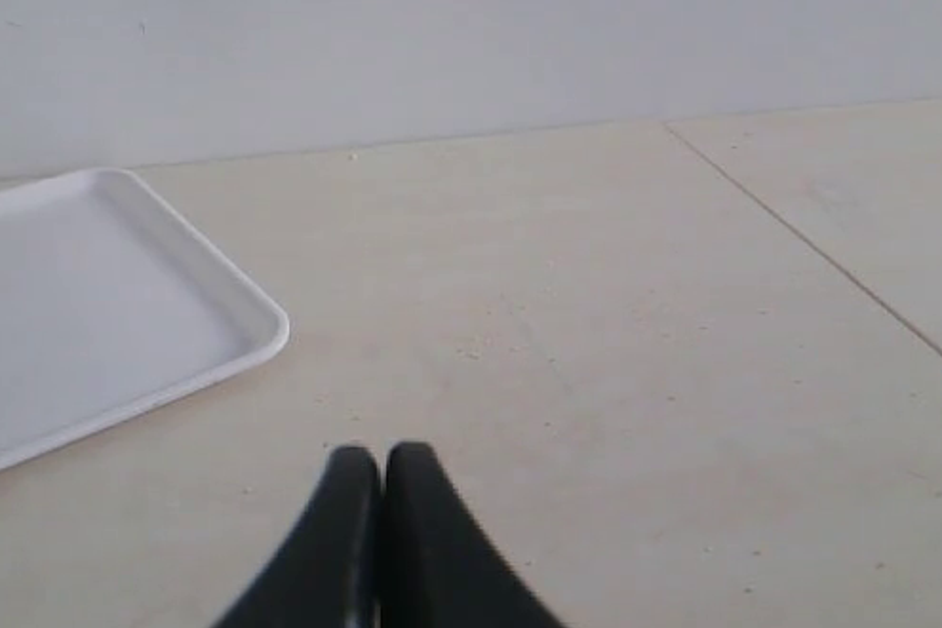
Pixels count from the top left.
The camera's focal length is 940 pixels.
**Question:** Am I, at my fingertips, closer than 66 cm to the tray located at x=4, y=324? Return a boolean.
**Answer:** True

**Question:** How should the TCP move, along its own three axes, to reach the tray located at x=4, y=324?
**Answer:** 19.9 cm to the left, then 13.5 cm down, then 35.9 cm forward

